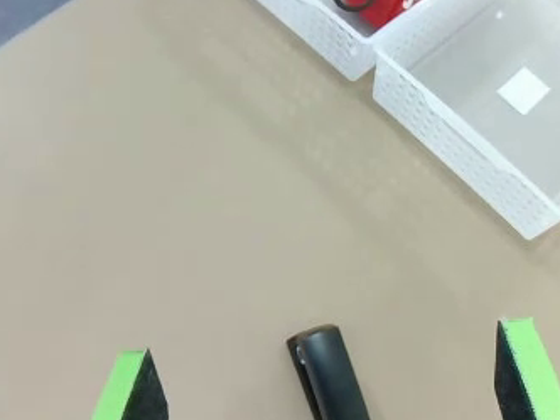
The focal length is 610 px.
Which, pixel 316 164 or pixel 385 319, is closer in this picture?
pixel 385 319

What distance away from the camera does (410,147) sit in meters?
0.532

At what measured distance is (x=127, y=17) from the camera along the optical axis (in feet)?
1.868

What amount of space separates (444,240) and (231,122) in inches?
8.20

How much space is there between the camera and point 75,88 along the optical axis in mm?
534

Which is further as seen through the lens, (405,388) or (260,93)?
(260,93)

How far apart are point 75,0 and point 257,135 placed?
0.244m

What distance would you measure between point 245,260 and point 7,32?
1.530 m

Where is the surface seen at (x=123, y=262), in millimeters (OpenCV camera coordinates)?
(-123, 42, 472)

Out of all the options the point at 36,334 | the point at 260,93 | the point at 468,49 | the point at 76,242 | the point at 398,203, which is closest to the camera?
the point at 36,334

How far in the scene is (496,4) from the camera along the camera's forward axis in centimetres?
60.9

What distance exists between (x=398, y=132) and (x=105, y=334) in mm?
303

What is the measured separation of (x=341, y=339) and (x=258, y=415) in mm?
85

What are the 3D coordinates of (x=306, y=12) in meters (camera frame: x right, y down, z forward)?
(0.023, -0.174, 0.523)

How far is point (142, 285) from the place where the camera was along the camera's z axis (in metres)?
0.466

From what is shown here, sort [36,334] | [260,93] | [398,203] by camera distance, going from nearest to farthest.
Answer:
[36,334] → [398,203] → [260,93]

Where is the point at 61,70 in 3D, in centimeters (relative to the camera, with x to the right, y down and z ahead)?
(-20.5, -13.0, 54.0)

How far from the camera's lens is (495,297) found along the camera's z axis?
0.481m

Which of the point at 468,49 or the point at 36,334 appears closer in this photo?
the point at 36,334

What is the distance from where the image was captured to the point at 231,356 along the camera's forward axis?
45.0 cm

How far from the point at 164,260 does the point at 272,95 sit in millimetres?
180

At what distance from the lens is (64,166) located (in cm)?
50.1

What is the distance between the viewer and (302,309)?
46.7cm
